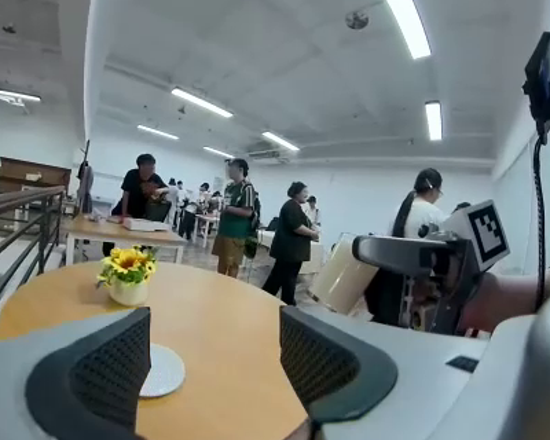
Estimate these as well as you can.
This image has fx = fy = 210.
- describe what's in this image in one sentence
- A wrist or gripper camera view of a round wooden table with a small pot of yellow flowers and a white round plate-like item, with several people standing around a bright white room behind it.
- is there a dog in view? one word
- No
- depth from camera for the spot at (220,275)
A rough figure will do.
- 1.1m
- Does the spot at (102,59) appear deeper in the image than the dish at (162,371)? (Y/N)
- Y
- How far does the spot at (90,153) lie from the point of view of this shot? A rough figure will do.
- 4.2m
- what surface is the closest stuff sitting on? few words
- a round light-wood table
